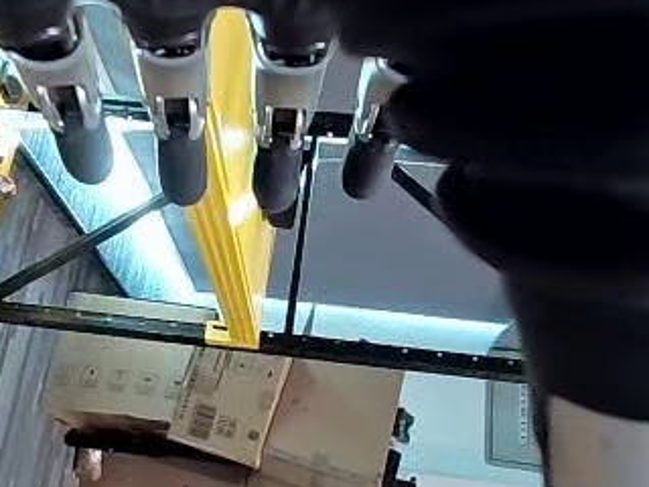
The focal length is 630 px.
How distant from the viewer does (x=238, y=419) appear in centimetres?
159.0

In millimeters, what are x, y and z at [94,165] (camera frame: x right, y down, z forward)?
(-71, -24, 193)

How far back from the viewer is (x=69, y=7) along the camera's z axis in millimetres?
107

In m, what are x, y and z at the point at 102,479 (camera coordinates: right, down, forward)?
(-0.719, 0.763, 1.877)

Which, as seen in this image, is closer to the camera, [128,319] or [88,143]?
[88,143]

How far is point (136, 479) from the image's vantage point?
1880mm

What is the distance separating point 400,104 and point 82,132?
0.302 ft

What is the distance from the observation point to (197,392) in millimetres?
1625

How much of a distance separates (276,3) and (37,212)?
1611mm

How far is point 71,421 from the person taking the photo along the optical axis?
1678 millimetres

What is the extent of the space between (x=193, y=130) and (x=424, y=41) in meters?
0.095

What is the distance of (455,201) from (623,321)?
0.106 ft

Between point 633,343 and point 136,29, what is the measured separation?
10.4cm

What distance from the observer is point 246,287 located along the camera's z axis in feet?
2.511

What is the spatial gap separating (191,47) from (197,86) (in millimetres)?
17

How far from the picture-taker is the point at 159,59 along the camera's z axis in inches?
5.62

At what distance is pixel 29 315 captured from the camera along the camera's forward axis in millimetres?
1034

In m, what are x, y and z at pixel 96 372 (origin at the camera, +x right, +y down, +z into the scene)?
(-0.632, 0.352, 1.645)

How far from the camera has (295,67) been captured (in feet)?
0.502
